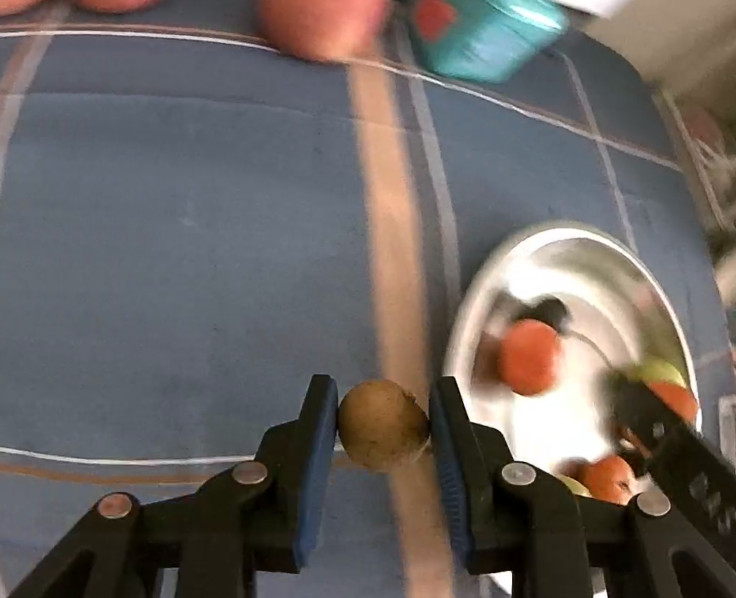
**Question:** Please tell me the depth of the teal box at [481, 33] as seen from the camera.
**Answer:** Roughly 24.6 cm.

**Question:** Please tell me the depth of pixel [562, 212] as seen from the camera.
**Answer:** Roughly 29.7 cm.

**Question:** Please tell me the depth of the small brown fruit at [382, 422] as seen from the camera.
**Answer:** Roughly 11.3 cm.

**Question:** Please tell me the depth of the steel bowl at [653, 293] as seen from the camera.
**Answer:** Roughly 28.0 cm.

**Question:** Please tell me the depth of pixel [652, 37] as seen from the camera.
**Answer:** Roughly 42.3 cm.

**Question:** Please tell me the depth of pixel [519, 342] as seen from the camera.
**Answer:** Roughly 22.2 cm.

